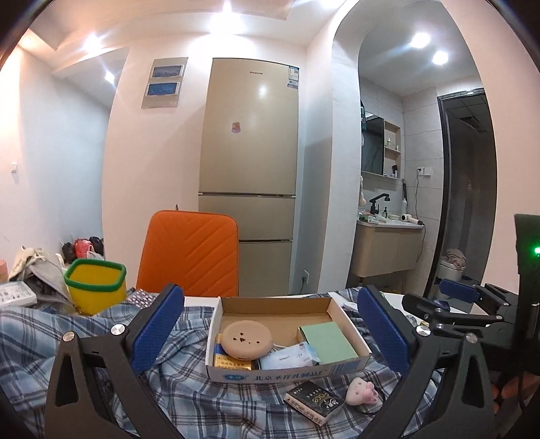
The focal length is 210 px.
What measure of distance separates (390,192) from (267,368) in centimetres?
212.9

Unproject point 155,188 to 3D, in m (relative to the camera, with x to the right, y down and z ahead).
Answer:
(-0.865, -0.278, 1.390)

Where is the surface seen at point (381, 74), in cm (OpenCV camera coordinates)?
(114.8, -153.4, 146.3)

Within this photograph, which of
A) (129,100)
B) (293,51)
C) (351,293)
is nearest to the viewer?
(351,293)

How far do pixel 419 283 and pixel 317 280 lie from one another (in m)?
1.22

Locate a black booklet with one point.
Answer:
(314, 402)

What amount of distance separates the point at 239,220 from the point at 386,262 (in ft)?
3.94

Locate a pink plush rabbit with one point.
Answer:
(362,395)

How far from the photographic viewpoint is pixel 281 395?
20.9cm

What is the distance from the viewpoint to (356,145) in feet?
4.04

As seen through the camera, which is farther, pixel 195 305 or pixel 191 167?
pixel 191 167

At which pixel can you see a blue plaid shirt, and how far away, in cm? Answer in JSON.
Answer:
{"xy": [189, 395], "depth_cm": 17.1}

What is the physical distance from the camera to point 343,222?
1.30 m

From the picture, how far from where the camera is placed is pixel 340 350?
266 millimetres

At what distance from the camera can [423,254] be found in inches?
63.50

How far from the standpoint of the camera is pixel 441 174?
1389mm

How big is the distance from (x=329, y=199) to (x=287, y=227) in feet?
1.12

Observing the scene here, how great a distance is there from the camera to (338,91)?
113.8cm

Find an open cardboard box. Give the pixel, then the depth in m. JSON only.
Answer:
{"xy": [290, 370], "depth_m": 0.223}

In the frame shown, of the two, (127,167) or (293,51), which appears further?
(293,51)

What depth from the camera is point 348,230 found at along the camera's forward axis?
1320 millimetres
